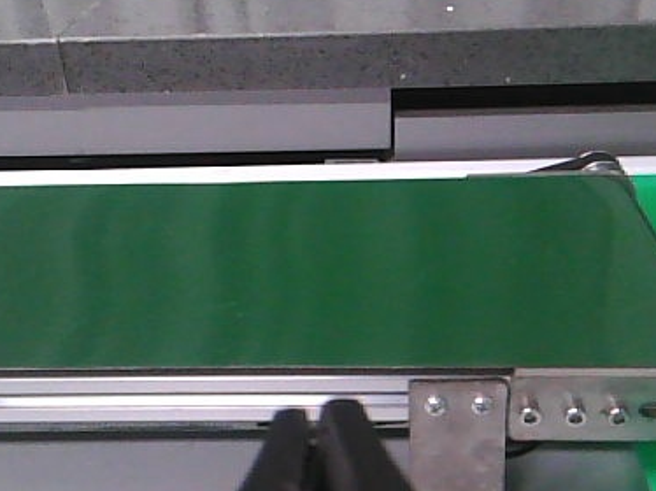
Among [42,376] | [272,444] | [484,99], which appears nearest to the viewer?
[272,444]

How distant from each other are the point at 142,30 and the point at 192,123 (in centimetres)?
7.1

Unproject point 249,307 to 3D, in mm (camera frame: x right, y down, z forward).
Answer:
(-30, 24, 333)

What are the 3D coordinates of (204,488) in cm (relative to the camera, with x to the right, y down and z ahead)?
(-5.0, 9.8, 34.9)

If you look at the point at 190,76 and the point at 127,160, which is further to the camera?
the point at 127,160

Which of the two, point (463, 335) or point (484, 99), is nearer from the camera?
point (463, 335)

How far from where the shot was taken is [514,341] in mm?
307

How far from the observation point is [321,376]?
29.7 centimetres

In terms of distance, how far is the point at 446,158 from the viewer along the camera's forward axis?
0.62 meters

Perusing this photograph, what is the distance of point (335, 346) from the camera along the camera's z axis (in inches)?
12.15

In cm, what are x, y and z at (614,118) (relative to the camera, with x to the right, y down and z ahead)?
(19.6, -8.7, 59.7)

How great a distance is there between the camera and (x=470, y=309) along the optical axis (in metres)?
0.33

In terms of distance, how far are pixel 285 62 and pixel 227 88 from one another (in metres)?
0.04

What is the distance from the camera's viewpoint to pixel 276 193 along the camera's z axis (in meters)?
0.42

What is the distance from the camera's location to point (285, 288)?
1.124 ft

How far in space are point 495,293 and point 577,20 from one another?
295 millimetres

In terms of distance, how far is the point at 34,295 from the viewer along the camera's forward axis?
345 millimetres

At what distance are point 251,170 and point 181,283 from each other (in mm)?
272

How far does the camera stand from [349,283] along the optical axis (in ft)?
1.13

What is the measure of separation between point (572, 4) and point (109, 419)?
43.5cm

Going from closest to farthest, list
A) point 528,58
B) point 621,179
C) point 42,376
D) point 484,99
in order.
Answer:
point 42,376, point 621,179, point 528,58, point 484,99

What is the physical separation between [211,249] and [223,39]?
0.23 metres

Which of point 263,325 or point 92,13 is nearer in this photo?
point 263,325
